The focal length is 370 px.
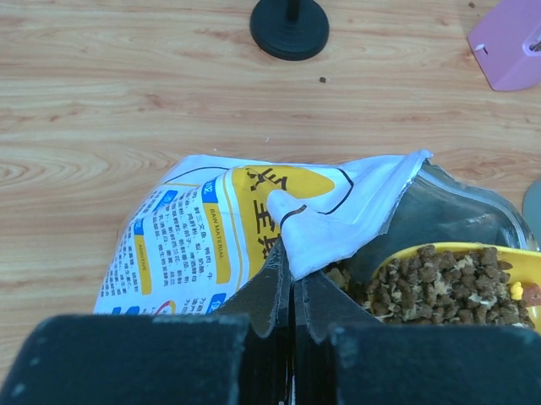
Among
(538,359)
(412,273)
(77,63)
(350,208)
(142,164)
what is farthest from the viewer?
(77,63)

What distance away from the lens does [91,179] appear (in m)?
0.418

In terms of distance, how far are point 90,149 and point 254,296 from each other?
0.401 meters

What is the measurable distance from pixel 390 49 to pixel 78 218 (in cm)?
46.1

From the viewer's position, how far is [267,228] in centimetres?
15.7

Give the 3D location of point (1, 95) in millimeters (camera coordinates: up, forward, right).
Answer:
(124, 443, -311)

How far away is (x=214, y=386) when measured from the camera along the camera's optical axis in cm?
3.1

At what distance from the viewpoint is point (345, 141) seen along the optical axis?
0.461 metres

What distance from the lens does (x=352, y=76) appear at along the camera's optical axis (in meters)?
0.495

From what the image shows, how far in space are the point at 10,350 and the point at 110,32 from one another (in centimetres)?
38.4

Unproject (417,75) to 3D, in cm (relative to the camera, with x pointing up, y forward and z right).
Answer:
(18.1, 50.6, 20.8)

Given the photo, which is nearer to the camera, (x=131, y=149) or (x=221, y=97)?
(x=131, y=149)

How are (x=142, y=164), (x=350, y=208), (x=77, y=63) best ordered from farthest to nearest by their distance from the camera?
(x=77, y=63), (x=142, y=164), (x=350, y=208)

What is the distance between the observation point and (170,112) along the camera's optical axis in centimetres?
45.4

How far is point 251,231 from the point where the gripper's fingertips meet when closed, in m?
0.022

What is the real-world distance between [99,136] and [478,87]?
512mm

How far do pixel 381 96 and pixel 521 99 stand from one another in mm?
219

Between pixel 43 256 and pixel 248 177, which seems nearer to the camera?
pixel 248 177

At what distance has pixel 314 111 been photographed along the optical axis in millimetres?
471

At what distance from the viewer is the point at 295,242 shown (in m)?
0.123

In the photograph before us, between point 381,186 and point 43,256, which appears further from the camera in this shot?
point 43,256

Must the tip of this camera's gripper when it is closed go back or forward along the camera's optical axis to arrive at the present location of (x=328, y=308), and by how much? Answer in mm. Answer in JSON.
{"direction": "back", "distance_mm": 63}

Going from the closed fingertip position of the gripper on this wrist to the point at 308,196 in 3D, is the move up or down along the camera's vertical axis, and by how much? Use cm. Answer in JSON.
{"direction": "up", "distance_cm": 2.2}

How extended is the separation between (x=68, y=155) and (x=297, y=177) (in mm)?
354

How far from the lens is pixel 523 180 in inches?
18.25

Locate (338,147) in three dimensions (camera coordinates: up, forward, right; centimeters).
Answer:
(7.0, 45.7, 8.6)

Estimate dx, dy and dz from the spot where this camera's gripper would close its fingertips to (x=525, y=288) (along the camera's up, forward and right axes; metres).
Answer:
(-0.025, 0.025, 0.119)
